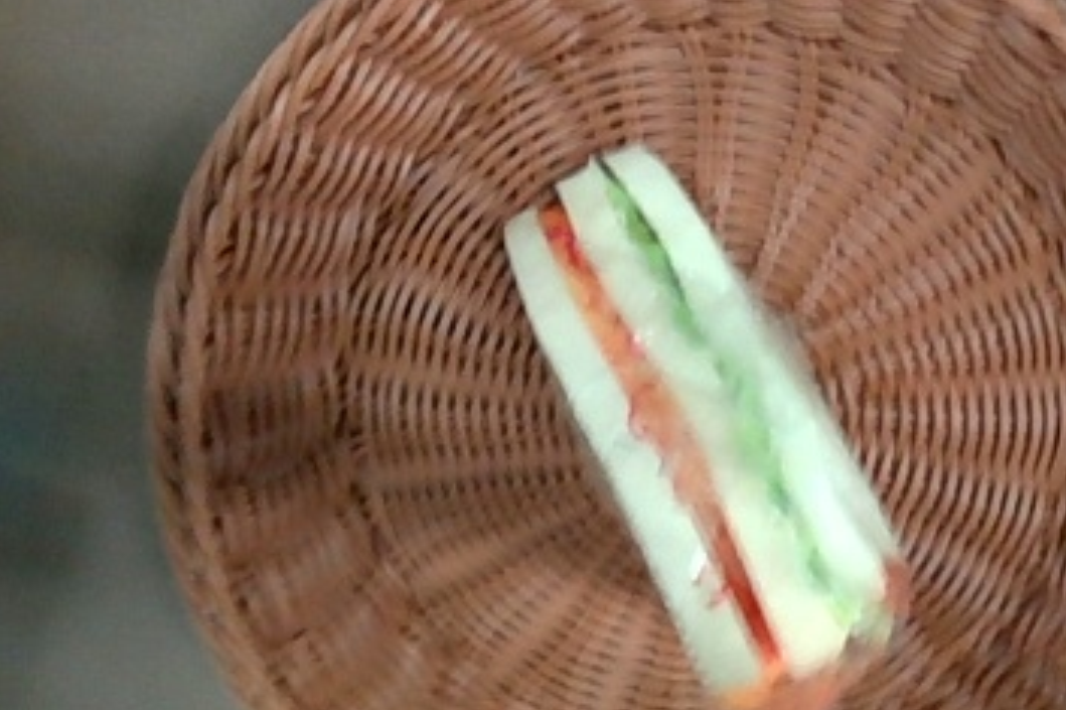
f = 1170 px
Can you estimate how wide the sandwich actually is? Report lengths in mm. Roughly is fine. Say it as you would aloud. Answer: fifty millimetres
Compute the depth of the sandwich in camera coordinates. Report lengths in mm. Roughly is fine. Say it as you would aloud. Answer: two hundred fifty-six millimetres
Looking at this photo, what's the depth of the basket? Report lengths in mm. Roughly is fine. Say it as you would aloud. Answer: three hundred twenty-eight millimetres
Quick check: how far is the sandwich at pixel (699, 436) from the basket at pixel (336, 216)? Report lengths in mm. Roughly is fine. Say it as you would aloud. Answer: one hundred thirty-seven millimetres
